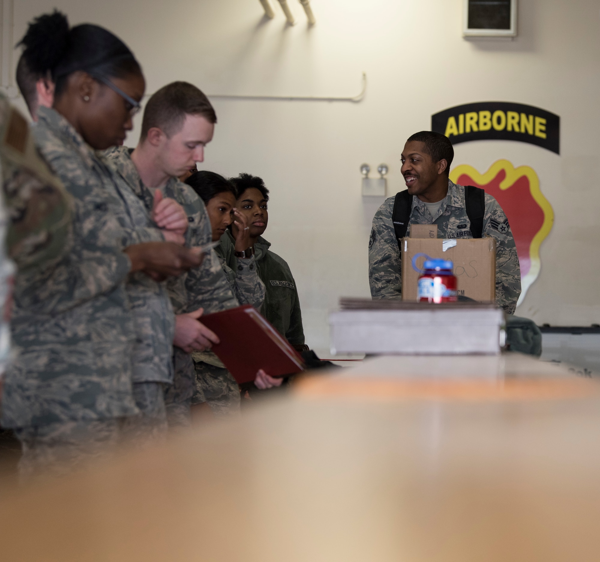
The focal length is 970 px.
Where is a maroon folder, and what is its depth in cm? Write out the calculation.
Location: (250, 345)
Edge pixels: (200, 316), (298, 371)
Apparent span = sqrt((298 - 200)^2 + (371 - 316)^2) = 112 px
Actual span: about 31.3 cm
Depth = focal length * actual span / apparent span = 970 * 31.3 / 112 = 271.1 cm
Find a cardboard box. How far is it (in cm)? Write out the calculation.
Location: (463, 260)
Edge pixels: (402, 258), (494, 270)
Apparent span = sqrt((494 - 402)^2 + (270 - 258)^2) = 93 px
Actual span: about 29.5 cm
Depth = focal length * actual span / apparent span = 970 * 29.5 / 93 = 307.7 cm
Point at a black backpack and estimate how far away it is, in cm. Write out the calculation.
Location: (469, 203)
Edge pixels: (391, 215), (484, 207)
Apparent span = sqrt((484 - 391)^2 + (215 - 207)^2) = 93 px
Actual span: about 35.2 cm
Depth = focal length * actual span / apparent span = 970 * 35.2 / 93 = 367.1 cm
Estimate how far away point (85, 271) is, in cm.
224.7
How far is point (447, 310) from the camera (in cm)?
228.4
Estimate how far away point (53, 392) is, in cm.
225.2
